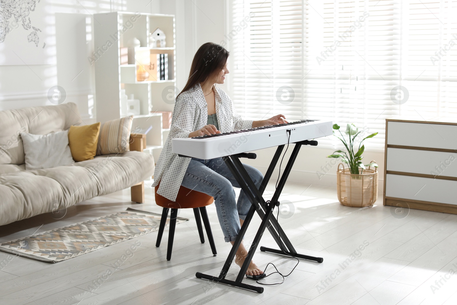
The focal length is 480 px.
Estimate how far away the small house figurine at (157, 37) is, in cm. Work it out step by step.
Edges: (157, 27), (157, 47)
Actual span ~ 20.4 cm
Span in pixels = 47 - 27 = 20 px
Depth = focal length * actual span / span in pixels = 480 * 20.4 / 20 = 489.6 cm
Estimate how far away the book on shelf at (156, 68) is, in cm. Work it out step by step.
Edges: (156, 53), (156, 80)
Actual span ~ 27.7 cm
Span in pixels = 80 - 53 = 27 px
Depth = focal length * actual span / span in pixels = 480 * 27.7 / 27 = 492.4 cm
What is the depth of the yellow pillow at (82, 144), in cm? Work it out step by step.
Edges: (83, 125), (83, 160)
Actual span ~ 29.2 cm
Span in pixels = 160 - 125 = 35 px
Depth = focal length * actual span / span in pixels = 480 * 29.2 / 35 = 400.5 cm
